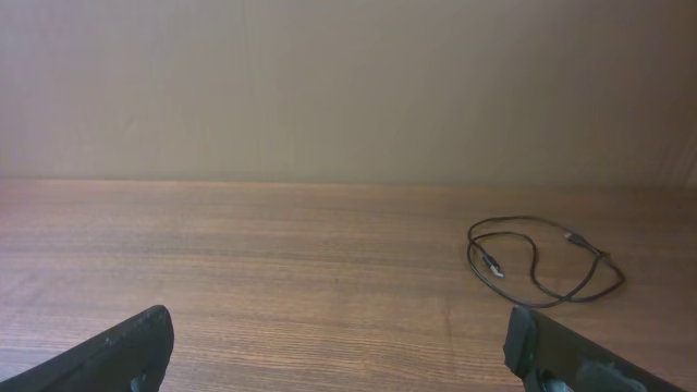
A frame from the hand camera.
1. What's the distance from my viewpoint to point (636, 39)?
Roughly 0.504 m.
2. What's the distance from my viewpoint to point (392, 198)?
Roughly 0.579 m.
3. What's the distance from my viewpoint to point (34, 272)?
Roughly 0.421 m.
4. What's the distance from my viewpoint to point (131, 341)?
Roughly 0.076 m.
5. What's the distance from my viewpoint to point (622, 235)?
Roughly 0.464 m.
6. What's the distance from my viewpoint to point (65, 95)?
Roughly 0.624 m.
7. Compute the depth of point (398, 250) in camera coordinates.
Around 0.444 m.
